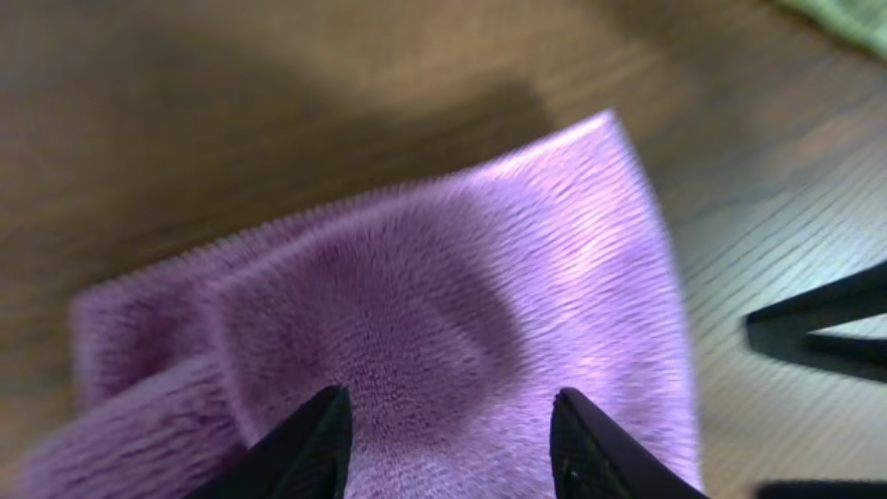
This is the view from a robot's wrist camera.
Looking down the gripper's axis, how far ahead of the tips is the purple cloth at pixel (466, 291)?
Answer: 3.9 centimeters
